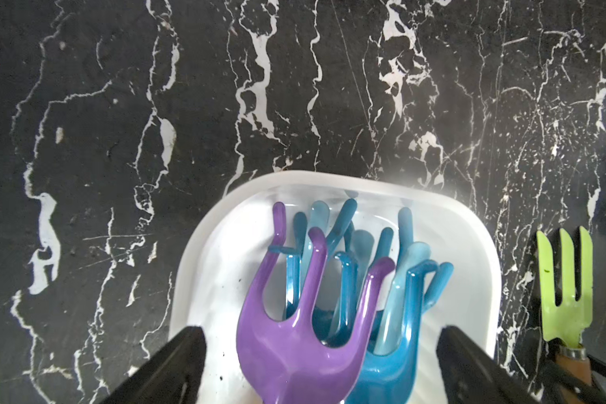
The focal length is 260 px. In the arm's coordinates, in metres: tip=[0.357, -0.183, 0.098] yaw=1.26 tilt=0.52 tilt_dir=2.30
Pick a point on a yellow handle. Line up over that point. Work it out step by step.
Yellow handle: at (579, 368)
Going straight down, the gripper lands at: (302, 296)
Error right in the picture ~ 0.254 m
Error up in the picture ~ -0.102 m
Picture right, in the arm's axes = (cos(yaw), sin(yaw)) = (cos(1.26), sin(1.26)) = (0.306, 0.952)
Picture up, in the arm's axes = (-sin(yaw), cos(yaw)) = (-0.952, 0.306)
Move = error right * picture right + error up * picture up = 0.254 * (0.306, 0.952) + (-0.102) * (-0.952, 0.306) = (0.175, 0.211) m
Target = tip + move = (0.357, -0.183) + (0.175, 0.211) = (0.532, 0.028) m
Length of the move = sqrt(0.175**2 + 0.211**2) = 0.274 m
Lined up to begin with (within 0.02 m)? 0.274 >= 0.02, so no
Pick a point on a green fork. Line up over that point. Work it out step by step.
Green fork: at (566, 318)
Going straight down, the gripper lands at: (302, 296)
Error right in the picture ~ 0.249 m
Error up in the picture ~ -0.064 m
Picture right, in the arm's axes = (cos(yaw), sin(yaw)) = (cos(1.26), sin(1.26)) = (0.306, 0.952)
Picture up, in the arm's axes = (-sin(yaw), cos(yaw)) = (-0.952, 0.306)
Move = error right * picture right + error up * picture up = 0.249 * (0.306, 0.952) + (-0.064) * (-0.952, 0.306) = (0.137, 0.217) m
Target = tip + move = (0.357, -0.183) + (0.137, 0.217) = (0.494, 0.034) m
Length of the move = sqrt(0.137**2 + 0.217**2) = 0.257 m
Lined up to begin with (within 0.02 m)? 0.257 >= 0.02, so no
